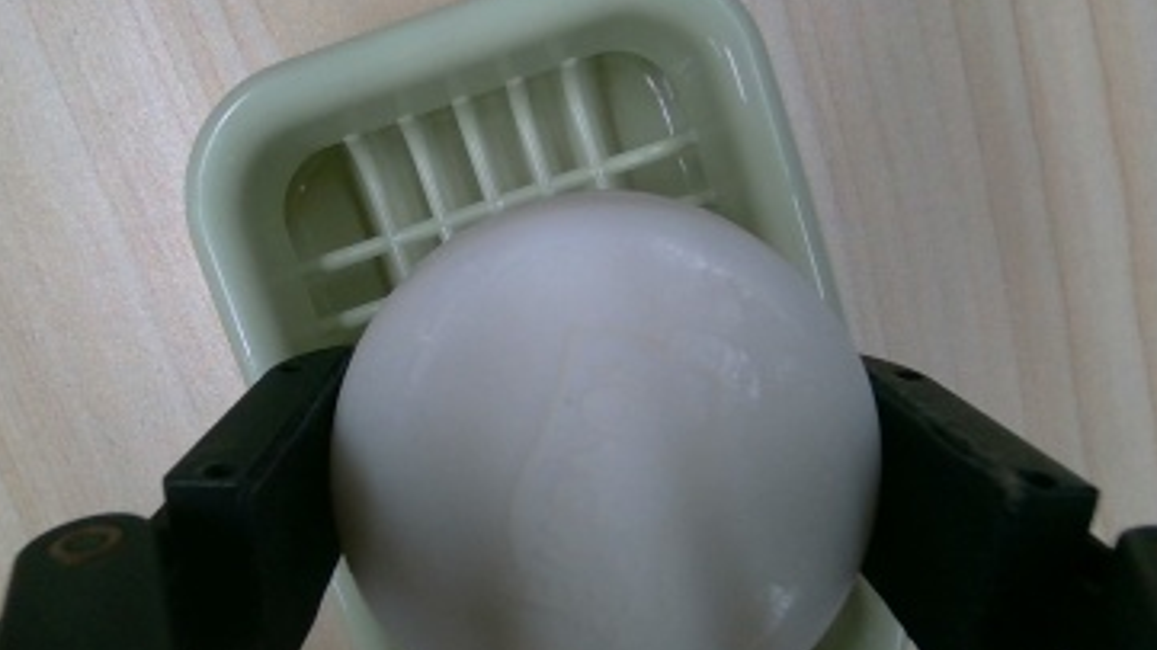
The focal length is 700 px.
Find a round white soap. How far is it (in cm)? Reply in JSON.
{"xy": [607, 446], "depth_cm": 7.0}
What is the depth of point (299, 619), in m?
0.08
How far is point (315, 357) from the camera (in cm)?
10.2
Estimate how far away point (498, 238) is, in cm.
7.3
